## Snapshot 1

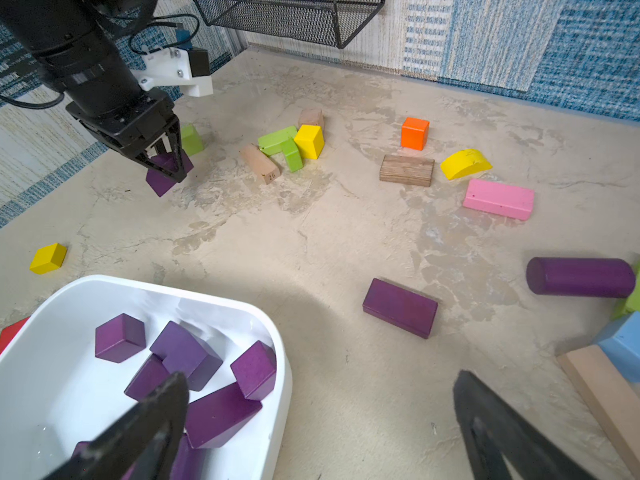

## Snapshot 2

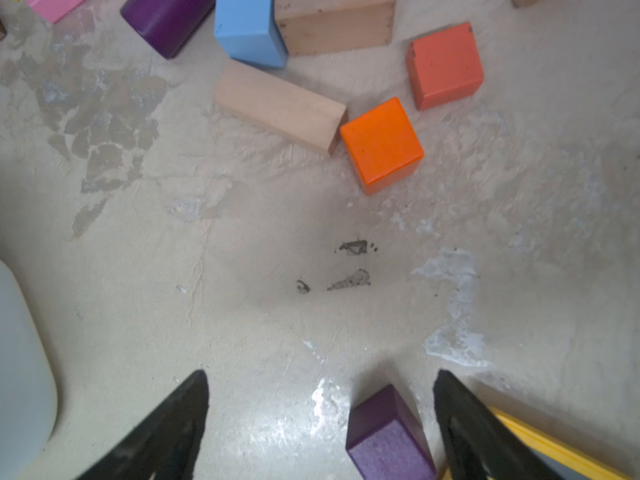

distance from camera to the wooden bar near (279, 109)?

Approximately 6 inches.

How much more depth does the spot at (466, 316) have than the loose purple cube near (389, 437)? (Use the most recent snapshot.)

Approximately 1 inch.

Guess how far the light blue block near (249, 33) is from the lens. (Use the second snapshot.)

Approximately 5 inches.

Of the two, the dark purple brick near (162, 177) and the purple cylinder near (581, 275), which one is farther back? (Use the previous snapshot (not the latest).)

The dark purple brick.

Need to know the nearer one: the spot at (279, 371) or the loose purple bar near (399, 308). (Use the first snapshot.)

The spot at (279, 371).

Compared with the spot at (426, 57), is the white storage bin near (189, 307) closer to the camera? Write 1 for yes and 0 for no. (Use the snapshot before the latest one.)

1

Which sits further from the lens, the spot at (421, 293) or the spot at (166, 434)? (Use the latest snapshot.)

The spot at (421, 293).

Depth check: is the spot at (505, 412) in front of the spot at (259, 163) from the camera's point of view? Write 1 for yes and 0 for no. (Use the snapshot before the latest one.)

1

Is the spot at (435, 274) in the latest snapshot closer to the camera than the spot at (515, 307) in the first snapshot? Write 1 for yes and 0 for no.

1

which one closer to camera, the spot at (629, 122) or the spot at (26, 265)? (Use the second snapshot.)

The spot at (629, 122).

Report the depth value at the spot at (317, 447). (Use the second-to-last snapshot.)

Approximately 8 inches.

